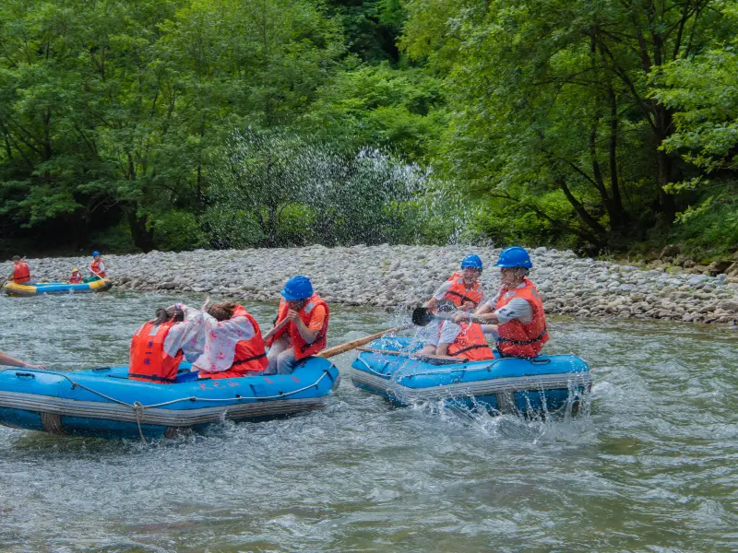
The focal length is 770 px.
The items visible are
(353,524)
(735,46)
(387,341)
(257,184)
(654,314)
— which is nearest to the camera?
(353,524)

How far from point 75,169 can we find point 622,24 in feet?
65.5

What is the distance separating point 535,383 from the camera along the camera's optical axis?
7.15m

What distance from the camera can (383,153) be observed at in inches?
1092

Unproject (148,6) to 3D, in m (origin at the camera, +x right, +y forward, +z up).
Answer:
(-8.15, 28.70, 10.00)

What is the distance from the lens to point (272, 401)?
7.39m

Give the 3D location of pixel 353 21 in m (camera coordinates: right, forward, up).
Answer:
(-0.73, 37.14, 12.30)

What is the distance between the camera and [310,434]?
7.00 meters

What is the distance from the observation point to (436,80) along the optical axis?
104 ft

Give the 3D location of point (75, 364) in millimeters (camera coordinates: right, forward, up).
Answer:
(-3769, 9952, -1131)

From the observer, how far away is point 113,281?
20.5m

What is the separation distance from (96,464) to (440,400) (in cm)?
316

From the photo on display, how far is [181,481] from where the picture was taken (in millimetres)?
5772

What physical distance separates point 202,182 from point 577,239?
1418cm

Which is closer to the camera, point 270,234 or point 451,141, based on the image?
point 451,141

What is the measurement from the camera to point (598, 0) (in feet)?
49.7

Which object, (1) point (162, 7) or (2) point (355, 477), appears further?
(1) point (162, 7)

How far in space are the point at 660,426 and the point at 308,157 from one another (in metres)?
20.2

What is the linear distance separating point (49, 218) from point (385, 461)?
27.9 m

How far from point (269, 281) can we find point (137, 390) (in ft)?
34.7

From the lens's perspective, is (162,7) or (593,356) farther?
(162,7)

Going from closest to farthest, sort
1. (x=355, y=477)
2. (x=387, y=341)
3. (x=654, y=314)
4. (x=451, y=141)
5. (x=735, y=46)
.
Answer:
(x=355, y=477), (x=387, y=341), (x=654, y=314), (x=735, y=46), (x=451, y=141)

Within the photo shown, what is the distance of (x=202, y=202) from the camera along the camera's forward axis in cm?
2829
